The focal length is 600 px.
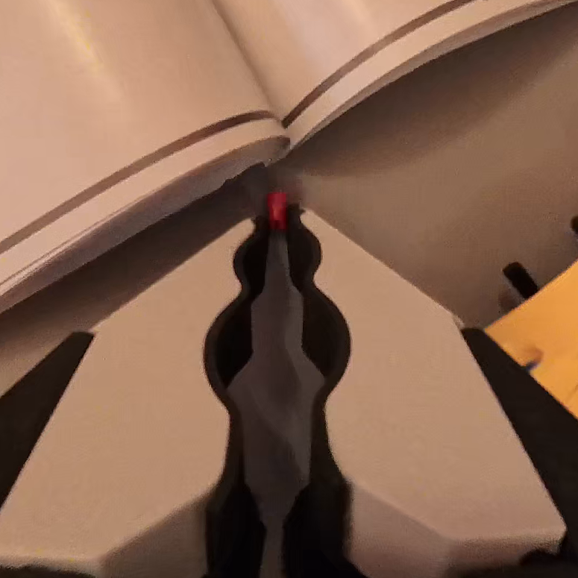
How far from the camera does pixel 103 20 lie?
122 millimetres

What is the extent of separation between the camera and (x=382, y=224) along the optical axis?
160mm

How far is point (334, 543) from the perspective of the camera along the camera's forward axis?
0.077 meters

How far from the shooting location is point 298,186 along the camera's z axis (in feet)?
0.520

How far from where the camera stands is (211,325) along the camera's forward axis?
9.6 cm

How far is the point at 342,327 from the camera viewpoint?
9.9 centimetres

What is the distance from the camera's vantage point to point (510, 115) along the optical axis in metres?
0.168

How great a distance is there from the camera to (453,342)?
0.093 meters
